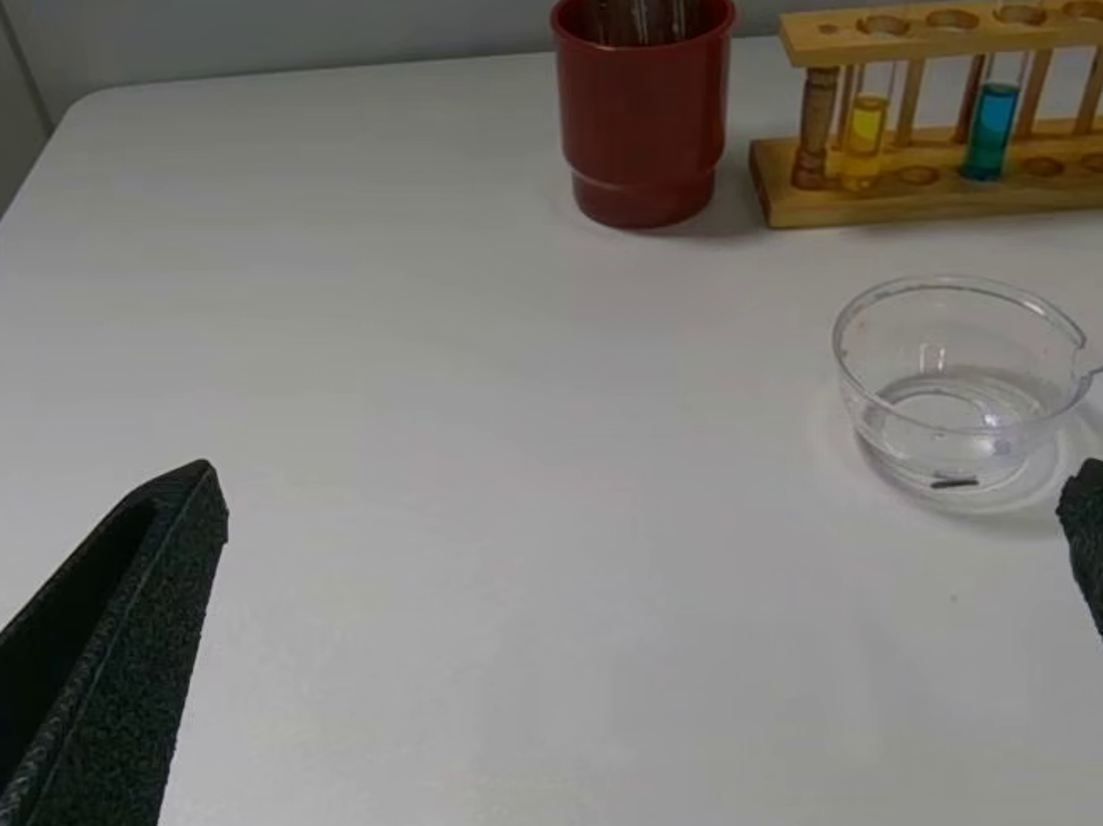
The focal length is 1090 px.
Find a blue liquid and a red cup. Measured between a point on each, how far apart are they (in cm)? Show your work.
Blue liquid: at (999, 96), depth ~ 47.9 cm
Red cup: at (642, 76), depth ~ 45.7 cm
Gap across the image ~ 16.1 cm
Depth gap = 47.9 - 45.7 = 2.2 cm
Total distance = sqrt(gap across the image**2 + depth gap**2) = sqrt(16.1**2 + 2.2**2) = 16.2 cm
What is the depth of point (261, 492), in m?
0.404
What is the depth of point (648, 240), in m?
0.497
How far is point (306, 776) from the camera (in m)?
0.322
